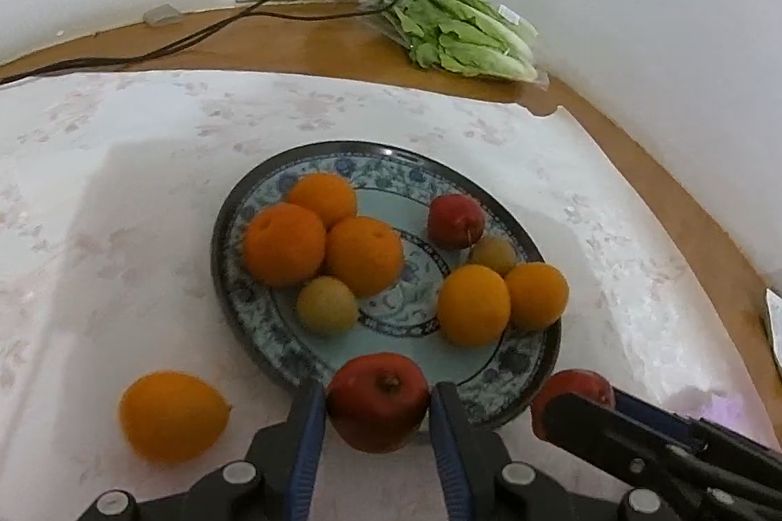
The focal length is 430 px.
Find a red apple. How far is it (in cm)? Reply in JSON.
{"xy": [458, 221], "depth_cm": 21.3}
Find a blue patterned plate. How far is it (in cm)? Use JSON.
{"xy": [496, 378], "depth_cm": 18.6}
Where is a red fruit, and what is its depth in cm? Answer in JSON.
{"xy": [377, 399], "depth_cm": 11.3}
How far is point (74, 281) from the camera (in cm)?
15.6
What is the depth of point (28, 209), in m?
0.17
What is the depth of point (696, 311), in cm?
29.1
